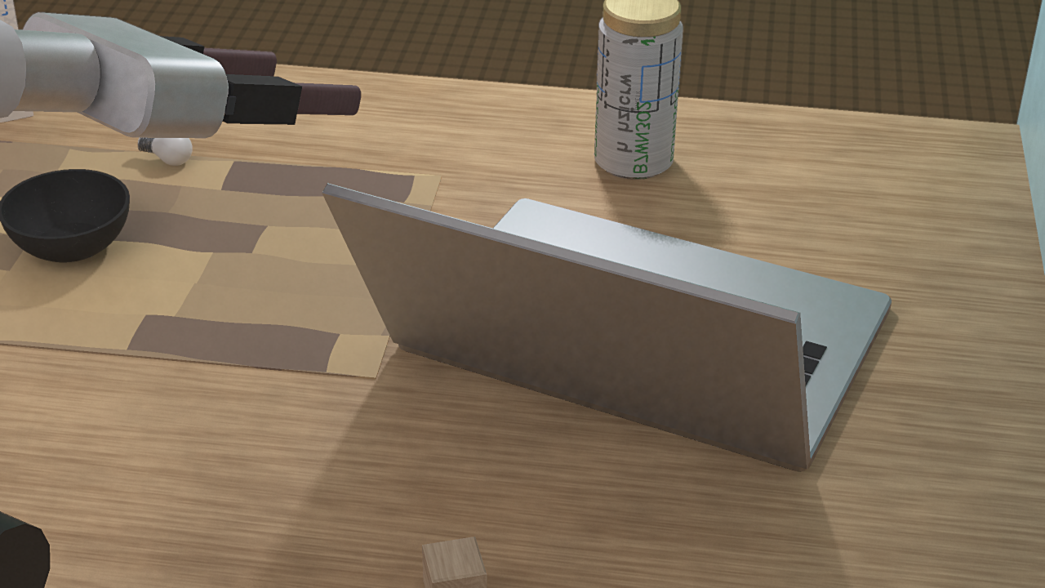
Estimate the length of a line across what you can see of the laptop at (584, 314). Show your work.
Actual span ≈ 36.8 cm
Edges: (350, 252), (852, 385)
Span in pixels = √((852 - 350)² + (385 - 252)²) = 519 px
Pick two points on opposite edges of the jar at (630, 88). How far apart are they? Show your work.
Actual span ≈ 6.7 cm
Edges: (597, 87), (678, 90)
Span in pixels = √((678 - 597)² + (90 - 87)²) = 81 px
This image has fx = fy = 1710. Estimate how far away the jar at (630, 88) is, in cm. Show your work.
Distance = focal length × actual span / span in pixels = 1710 × 6.7 / 81 = 141.4 cm
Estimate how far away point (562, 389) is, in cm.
120.1
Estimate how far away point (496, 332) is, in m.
1.164
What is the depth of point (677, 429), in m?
1.177
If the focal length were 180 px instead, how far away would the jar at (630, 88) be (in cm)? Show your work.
Distance = focal length × actual span / span in pixels = 180 × 6.7 / 81 = 14.9 cm
